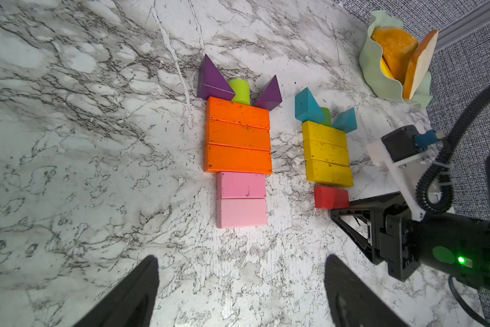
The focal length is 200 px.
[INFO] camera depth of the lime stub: 26.7 cm
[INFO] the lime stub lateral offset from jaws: 0.4 cm to the right
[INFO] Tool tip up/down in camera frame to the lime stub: up
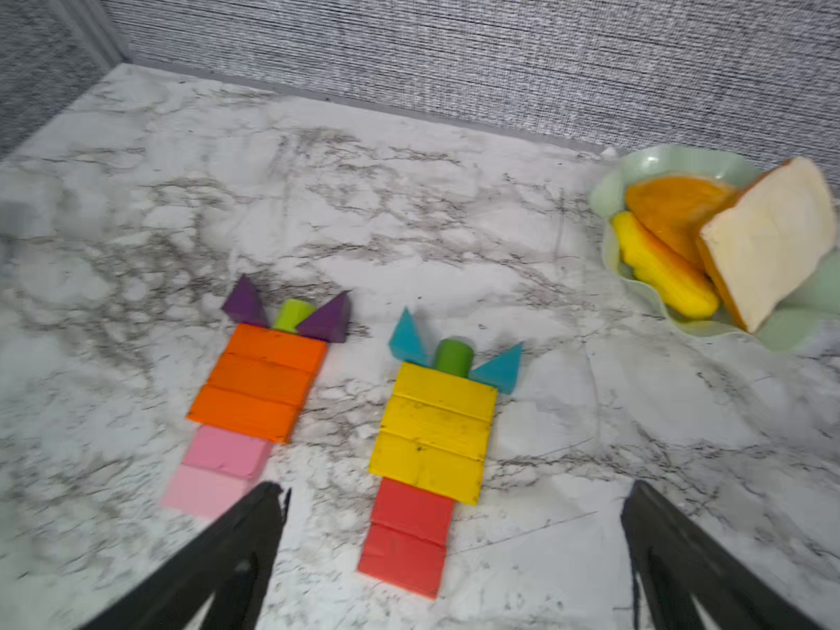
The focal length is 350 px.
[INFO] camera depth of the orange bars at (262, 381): 32.1 cm
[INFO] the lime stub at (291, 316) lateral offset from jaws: 16.7 cm to the left
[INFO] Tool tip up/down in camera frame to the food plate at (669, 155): up
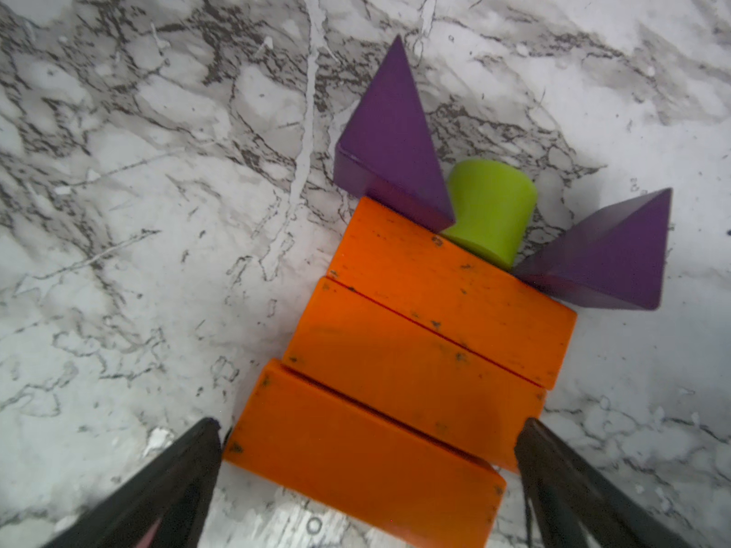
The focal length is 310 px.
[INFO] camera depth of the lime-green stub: 10.9 cm
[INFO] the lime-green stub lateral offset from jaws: 4.0 cm to the right
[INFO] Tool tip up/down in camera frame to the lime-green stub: up
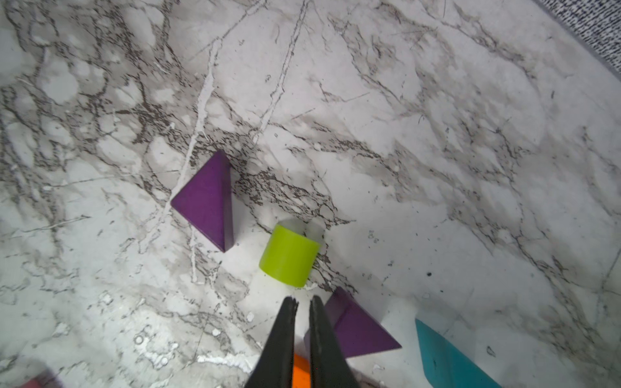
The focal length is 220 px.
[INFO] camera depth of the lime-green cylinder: 13.9 cm
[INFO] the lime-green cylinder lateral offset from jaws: 1.1 cm to the left
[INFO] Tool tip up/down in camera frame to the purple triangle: down
